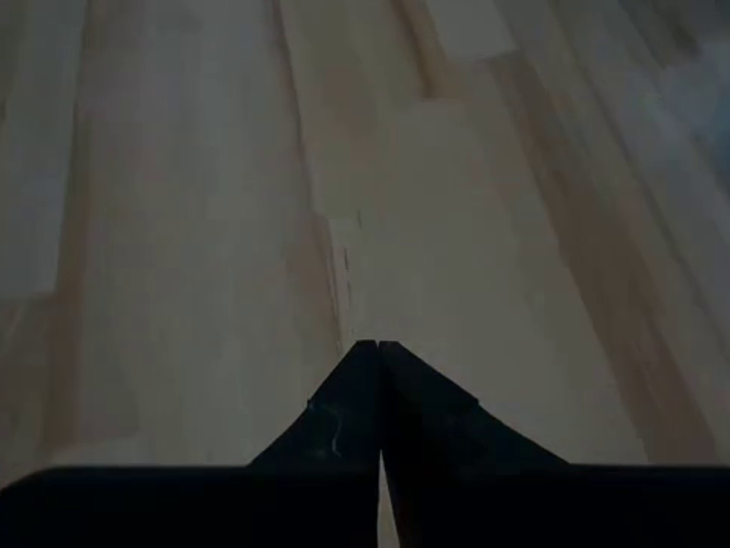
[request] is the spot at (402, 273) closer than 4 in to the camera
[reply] no
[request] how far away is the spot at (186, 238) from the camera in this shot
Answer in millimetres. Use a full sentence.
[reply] Seen from the camera, the spot at (186, 238) lies at a depth of 247 mm.
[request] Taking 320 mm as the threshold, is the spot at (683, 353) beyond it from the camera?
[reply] no
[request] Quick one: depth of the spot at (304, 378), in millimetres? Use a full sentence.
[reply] The camera sees the spot at (304, 378) at a depth of 213 mm.
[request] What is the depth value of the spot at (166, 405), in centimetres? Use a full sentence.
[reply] Along the camera's viewing axis, the spot at (166, 405) is 21.0 cm out.
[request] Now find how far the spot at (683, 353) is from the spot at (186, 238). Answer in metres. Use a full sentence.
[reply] The distance separating the spot at (186, 238) and the spot at (683, 353) is roughly 0.233 m.
